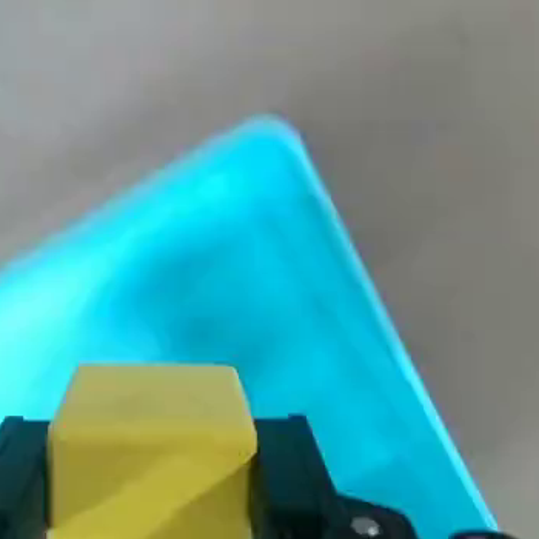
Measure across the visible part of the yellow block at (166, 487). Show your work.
Real size ≈ 4.1 cm
Edges: (51, 487), (247, 487)
Size in the image = 247 - 51 = 196 px
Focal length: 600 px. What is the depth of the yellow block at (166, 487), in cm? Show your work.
Distance from the camera = focal length · real size / size in the image = 600 · 4.1 / 196 = 12.6 cm
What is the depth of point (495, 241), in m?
0.329
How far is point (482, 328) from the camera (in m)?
0.342
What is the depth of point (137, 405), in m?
0.135
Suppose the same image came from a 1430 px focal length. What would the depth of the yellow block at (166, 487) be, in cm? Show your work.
Distance from the camera = focal length · real size / size in the image = 1430 · 4.1 / 196 = 29.9 cm
